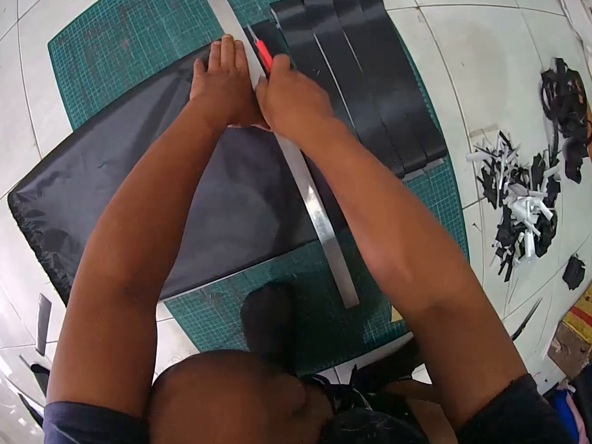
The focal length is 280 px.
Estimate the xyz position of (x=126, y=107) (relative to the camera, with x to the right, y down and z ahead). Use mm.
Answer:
(-269, -186, 359)

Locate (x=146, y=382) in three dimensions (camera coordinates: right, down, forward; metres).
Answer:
(-0.103, 0.119, 0.154)

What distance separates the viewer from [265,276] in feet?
1.547

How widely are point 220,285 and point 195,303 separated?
6.8 centimetres

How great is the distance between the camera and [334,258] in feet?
1.535

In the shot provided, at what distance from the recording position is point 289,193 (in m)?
0.431

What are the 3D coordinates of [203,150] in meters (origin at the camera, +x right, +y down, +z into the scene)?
(-0.091, -0.071, 0.258)

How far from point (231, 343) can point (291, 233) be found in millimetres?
255

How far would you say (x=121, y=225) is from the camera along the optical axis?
186 millimetres

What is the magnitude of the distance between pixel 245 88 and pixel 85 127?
29.4cm

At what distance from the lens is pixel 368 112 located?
407mm

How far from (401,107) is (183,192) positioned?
0.366 m

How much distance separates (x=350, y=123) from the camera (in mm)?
414

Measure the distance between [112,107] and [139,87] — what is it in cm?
5.9

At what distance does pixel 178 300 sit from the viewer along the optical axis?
47.5 centimetres

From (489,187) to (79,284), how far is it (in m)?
0.667

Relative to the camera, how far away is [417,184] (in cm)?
45.6

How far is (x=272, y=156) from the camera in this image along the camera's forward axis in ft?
1.344
